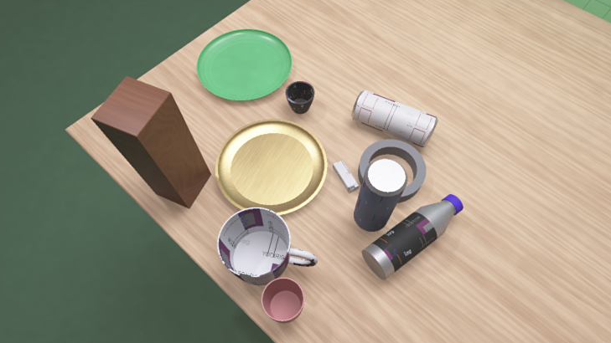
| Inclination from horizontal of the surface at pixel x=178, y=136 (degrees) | 90 |
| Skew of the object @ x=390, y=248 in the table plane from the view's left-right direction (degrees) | 36 |
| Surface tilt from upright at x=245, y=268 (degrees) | 90 |
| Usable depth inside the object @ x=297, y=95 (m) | 0.03 |
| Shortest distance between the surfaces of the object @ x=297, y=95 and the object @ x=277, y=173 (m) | 0.02 |
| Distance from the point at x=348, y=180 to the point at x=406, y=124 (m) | 0.13 |
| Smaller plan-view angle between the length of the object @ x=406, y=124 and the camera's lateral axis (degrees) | 27 |
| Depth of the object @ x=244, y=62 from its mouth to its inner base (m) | 0.01 |
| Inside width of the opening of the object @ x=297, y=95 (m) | 0.04 |
